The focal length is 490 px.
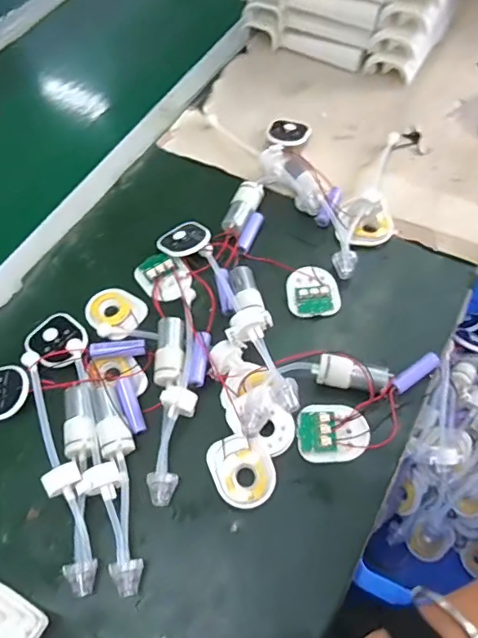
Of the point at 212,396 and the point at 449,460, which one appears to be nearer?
the point at 212,396

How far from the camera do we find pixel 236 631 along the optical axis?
0.341 m

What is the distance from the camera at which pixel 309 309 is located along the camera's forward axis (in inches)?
18.68

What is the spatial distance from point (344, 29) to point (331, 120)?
12.9 centimetres

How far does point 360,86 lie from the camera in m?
0.661

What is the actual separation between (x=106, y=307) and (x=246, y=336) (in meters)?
0.153

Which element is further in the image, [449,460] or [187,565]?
[449,460]

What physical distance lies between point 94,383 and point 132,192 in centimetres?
25.6

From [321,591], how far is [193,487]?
0.406 feet

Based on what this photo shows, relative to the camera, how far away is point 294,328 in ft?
1.548

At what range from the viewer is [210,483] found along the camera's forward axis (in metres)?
0.391

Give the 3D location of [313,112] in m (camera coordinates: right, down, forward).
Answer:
(0.095, -0.262, 0.634)

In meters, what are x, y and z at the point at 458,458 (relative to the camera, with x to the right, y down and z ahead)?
(0.223, 0.142, 0.493)

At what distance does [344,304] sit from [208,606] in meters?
0.291

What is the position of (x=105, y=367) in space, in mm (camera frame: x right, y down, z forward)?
(-124, 45, 449)

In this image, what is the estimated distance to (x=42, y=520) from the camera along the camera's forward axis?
387 millimetres

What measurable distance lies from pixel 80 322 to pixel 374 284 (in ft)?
0.971

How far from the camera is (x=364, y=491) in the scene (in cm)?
38.2

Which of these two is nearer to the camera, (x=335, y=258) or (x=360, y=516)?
(x=360, y=516)

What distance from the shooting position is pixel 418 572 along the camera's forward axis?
617 mm

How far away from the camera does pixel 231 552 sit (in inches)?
14.47

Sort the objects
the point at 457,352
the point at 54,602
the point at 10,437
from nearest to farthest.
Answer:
the point at 54,602, the point at 10,437, the point at 457,352

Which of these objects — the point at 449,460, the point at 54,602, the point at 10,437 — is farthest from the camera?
the point at 449,460
